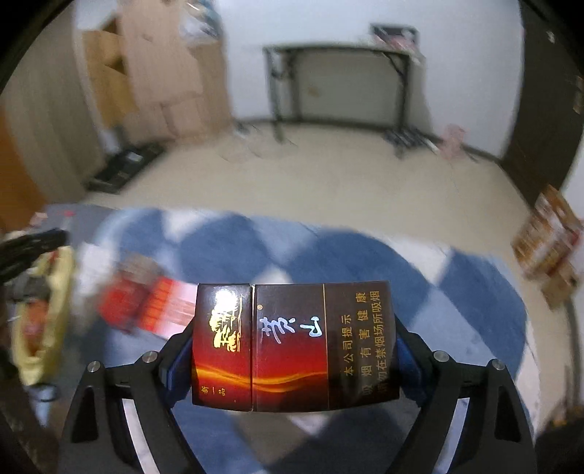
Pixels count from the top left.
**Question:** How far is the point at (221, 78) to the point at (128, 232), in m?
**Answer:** 1.859 m

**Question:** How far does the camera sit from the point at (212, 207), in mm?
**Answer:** 1137 mm

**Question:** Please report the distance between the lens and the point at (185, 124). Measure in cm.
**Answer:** 155.6 cm

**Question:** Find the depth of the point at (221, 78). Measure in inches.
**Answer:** 58.6 in

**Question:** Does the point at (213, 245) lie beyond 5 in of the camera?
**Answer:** yep

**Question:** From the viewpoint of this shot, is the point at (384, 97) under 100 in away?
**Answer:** yep

